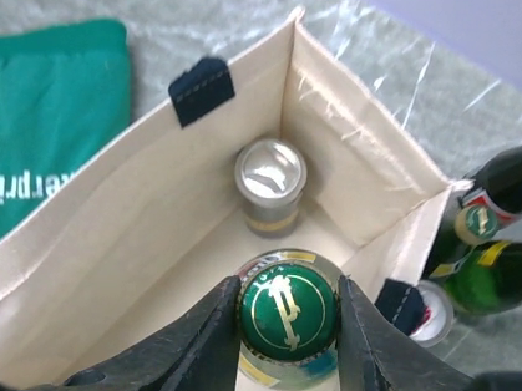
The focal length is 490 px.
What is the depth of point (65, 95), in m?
0.468
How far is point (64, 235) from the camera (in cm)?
27.2
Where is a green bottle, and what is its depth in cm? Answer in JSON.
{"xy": [502, 273], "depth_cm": 40.9}
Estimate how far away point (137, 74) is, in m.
0.544
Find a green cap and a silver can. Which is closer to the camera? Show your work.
Green cap: at (287, 301), depth ≈ 12.0 cm
Silver can: at (269, 167), depth ≈ 37.8 cm
Comparison: 12.0 < 37.8
Answer: green cap
